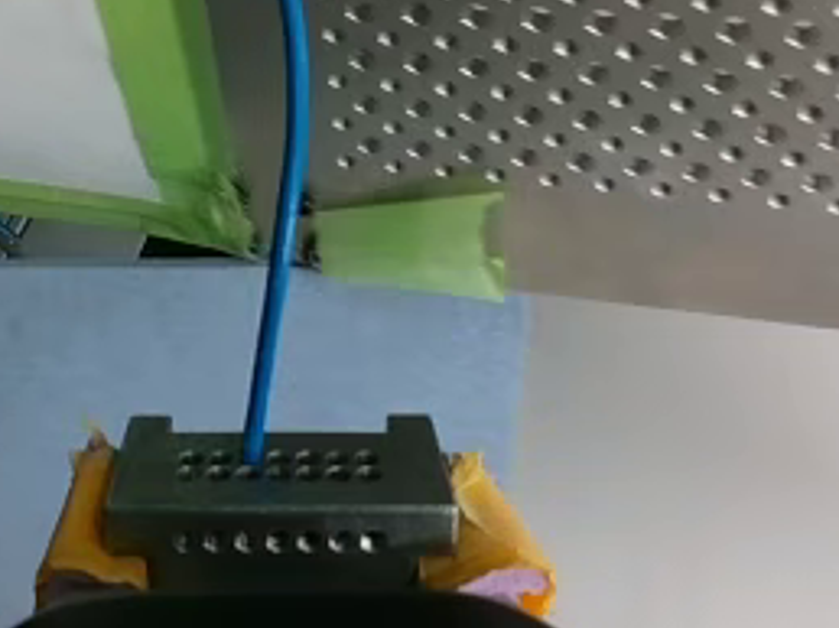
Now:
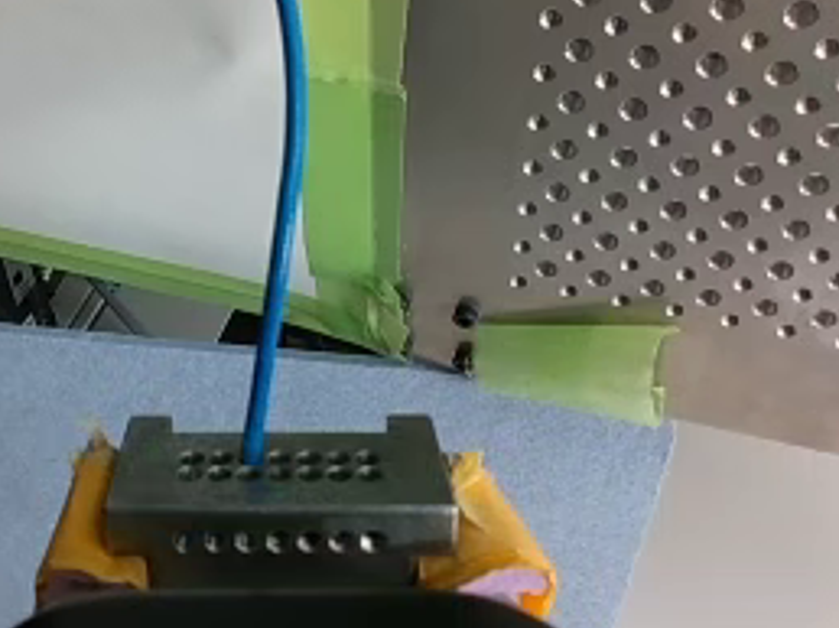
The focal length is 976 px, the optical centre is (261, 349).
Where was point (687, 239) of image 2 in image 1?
[493, 96]
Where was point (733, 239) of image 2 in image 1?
[537, 92]
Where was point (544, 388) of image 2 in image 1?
[387, 271]
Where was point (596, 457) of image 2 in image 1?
[457, 341]
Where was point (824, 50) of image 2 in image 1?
out of view
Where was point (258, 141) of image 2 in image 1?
[66, 35]
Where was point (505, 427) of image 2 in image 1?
[365, 320]
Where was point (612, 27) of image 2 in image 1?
out of view
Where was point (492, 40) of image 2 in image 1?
out of view
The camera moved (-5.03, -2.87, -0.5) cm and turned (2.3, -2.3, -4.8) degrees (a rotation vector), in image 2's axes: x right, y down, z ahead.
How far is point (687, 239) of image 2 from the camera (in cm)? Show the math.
In image 1: (493, 96)
Lens distortion: small
With the camera's turn undone = (493, 96) rotated by (-2.3, 2.3, 4.8) degrees = (551, 157)
Parallax in x = 551 - 687 = -136 px
Pixels from centre = 551 - 261 = 290 px
Depth = (focal length * move right - pixels from centre * move ahead) / parallax = (976 * (-5.03) - 290 * (-0.5)) / (-136) = (-4909.28 - (-145)) / (-136) = -4764.28 / (-136) = 35.0 cm
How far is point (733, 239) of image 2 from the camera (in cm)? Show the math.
In image 1: (537, 92)
Lens distortion: small
With the camera's turn undone = (537, 92) rotated by (-2.3, 2.3, 4.8) degrees = (596, 156)
Parallax in x = 596 - 733 = -137 px
Pixels from centre = 596 - 261 = 335 px
Depth = (focal length * move right - pixels from centre * move ahead) / parallax = (976 * (-5.03) - 335 * (-0.5)) / (-137) = (-4909.28 - (-167.5)) / (-137) = -4741.78 / (-137) = 34.6 cm
